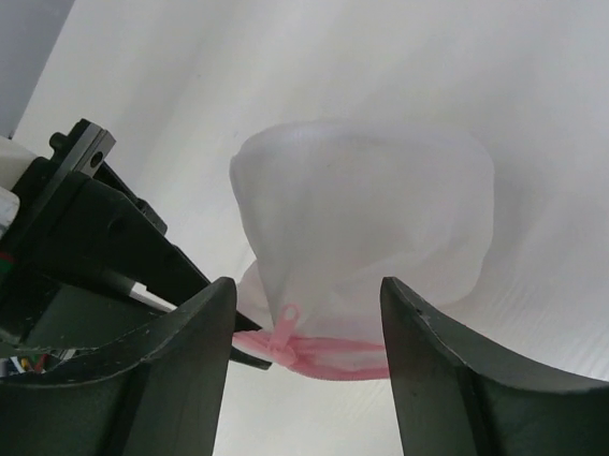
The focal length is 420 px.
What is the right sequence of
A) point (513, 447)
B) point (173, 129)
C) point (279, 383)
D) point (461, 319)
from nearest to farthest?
point (513, 447)
point (461, 319)
point (279, 383)
point (173, 129)

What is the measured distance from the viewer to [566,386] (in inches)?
2.37

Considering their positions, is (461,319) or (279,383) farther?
(279,383)

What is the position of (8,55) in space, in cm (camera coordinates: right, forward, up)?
(-42.7, 61.4, 24.9)

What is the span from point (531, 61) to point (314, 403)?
312 millimetres

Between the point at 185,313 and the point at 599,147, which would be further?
the point at 599,147

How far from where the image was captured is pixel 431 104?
1.065 ft

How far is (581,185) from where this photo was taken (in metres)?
0.271

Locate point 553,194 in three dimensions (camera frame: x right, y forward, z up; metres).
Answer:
(0.169, 0.279, 0.023)

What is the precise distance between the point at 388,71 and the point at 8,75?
23.08 inches

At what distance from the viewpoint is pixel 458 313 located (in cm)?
30.2

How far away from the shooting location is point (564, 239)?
0.897 ft

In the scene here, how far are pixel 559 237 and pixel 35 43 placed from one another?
726 millimetres

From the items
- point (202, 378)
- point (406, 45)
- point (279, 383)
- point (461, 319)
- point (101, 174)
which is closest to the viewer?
point (202, 378)

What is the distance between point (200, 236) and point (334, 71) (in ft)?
0.668

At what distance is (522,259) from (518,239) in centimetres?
1.4

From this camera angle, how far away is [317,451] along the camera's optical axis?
34.4cm

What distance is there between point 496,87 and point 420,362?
0.885ft

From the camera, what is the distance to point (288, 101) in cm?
38.8

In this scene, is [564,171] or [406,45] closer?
[564,171]

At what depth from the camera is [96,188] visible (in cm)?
13.1

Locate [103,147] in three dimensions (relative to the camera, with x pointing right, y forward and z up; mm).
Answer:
(-69, 146, 28)

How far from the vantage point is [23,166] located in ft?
0.423
